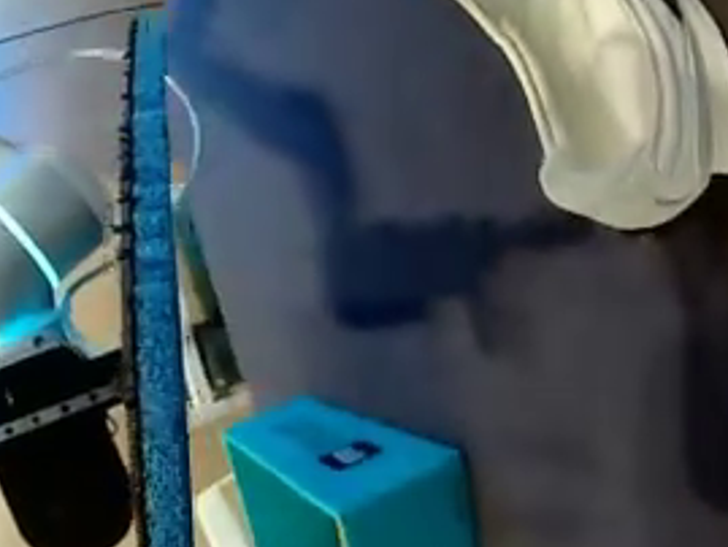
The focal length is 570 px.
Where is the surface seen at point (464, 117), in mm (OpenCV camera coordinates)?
(78, -113, 408)

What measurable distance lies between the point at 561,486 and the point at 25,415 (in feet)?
1.255

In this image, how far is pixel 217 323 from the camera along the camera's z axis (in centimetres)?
197.5

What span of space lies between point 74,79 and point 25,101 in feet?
0.698

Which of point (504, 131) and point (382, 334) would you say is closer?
point (504, 131)

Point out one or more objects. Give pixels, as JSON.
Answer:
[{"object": "insole", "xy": [155, 496]}]

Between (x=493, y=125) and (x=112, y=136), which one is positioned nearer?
(x=493, y=125)

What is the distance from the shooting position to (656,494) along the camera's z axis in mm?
331

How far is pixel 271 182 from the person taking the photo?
71.0 centimetres

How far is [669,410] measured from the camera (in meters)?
0.315

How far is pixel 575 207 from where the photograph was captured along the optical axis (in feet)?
0.735

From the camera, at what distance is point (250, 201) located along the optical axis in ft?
2.591

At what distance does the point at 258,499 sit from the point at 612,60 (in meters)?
0.738

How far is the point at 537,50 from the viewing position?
9.66 inches

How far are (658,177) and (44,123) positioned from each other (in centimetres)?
223.3

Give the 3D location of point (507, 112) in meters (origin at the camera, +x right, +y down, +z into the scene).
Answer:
(0.102, -0.108, 0.372)

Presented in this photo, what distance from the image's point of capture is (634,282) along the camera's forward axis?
0.323m

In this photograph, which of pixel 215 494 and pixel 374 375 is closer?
pixel 374 375
